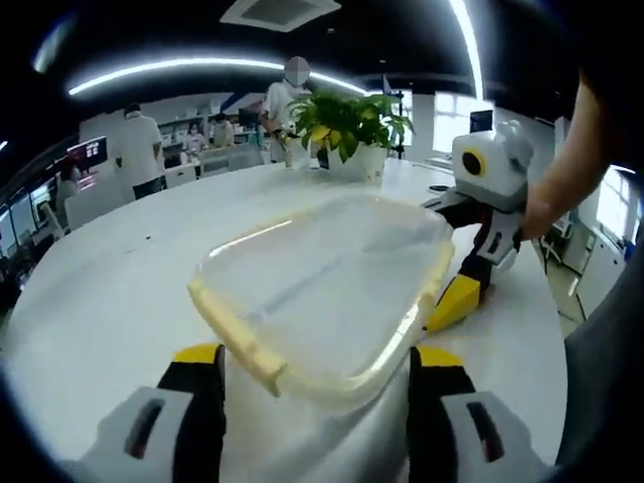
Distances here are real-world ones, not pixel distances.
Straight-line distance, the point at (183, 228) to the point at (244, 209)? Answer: The distance is about 12.6 cm.
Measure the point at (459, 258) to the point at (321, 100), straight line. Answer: My estimate is 53.8 cm.
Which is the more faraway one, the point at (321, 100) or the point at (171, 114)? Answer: The farther one is the point at (171, 114).
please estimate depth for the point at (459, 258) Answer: About 23.5 cm from the camera.
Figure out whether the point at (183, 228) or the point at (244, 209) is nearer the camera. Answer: The point at (183, 228) is the nearer one.
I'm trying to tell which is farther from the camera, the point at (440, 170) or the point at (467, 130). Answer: Probably the point at (467, 130).
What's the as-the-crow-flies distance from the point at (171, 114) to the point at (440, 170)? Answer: The distance is about 519.2 cm.
